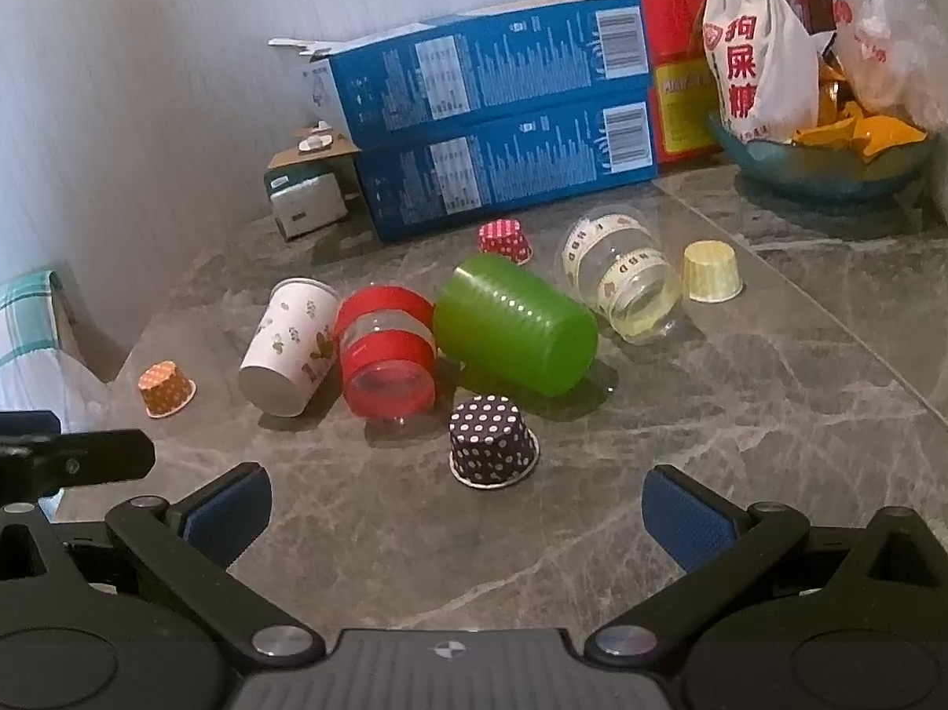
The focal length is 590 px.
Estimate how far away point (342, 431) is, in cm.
36.6
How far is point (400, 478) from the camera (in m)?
0.32
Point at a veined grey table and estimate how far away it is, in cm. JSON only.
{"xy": [819, 404], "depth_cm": 27.8}
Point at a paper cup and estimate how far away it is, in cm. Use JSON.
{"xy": [289, 347], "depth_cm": 37.2}
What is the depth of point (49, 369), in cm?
73.2
